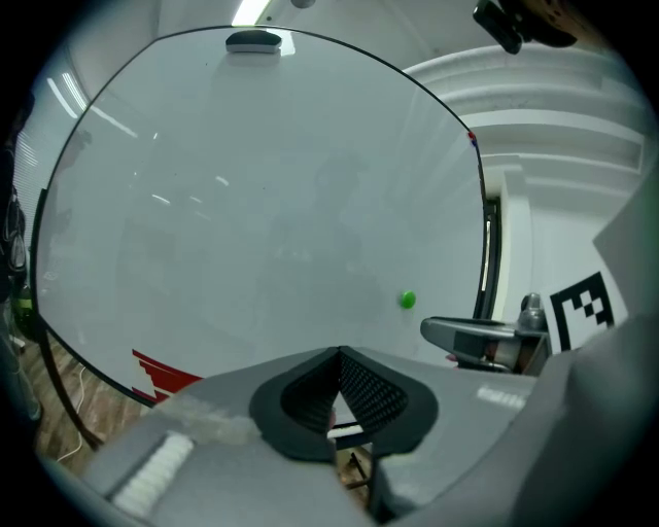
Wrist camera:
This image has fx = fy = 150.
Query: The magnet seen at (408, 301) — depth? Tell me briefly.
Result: 237 millimetres or so.
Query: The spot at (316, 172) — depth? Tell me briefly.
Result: 187 millimetres or so.
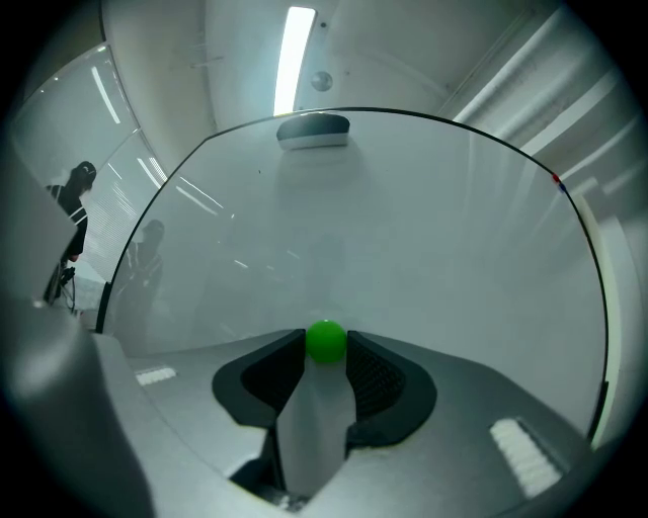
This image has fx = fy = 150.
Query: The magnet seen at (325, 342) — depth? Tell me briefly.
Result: 107 millimetres or so.
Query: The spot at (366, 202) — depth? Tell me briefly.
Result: 155 millimetres or so.
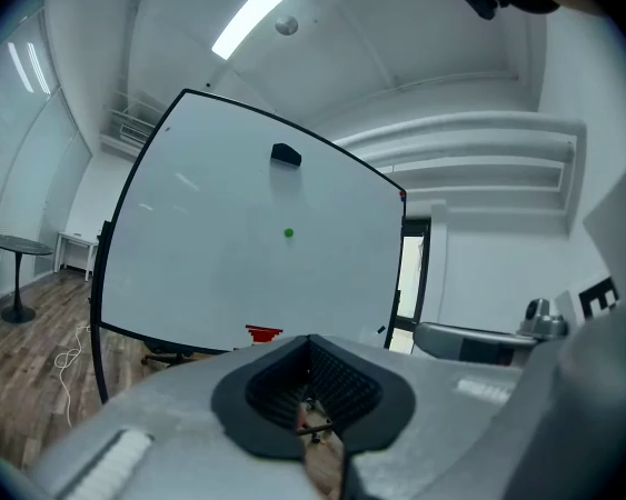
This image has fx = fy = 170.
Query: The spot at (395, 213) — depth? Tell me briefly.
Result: 850 millimetres or so.
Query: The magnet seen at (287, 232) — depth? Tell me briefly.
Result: 573 millimetres or so.
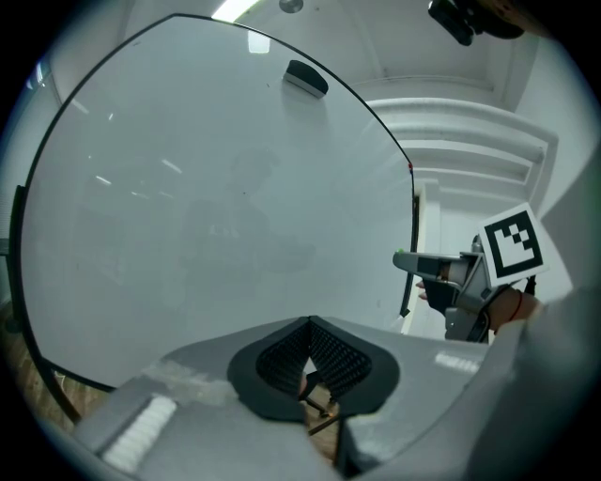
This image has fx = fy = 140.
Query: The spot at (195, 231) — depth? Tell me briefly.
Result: 162 millimetres or so.
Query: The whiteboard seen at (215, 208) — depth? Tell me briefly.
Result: 175 millimetres or so.
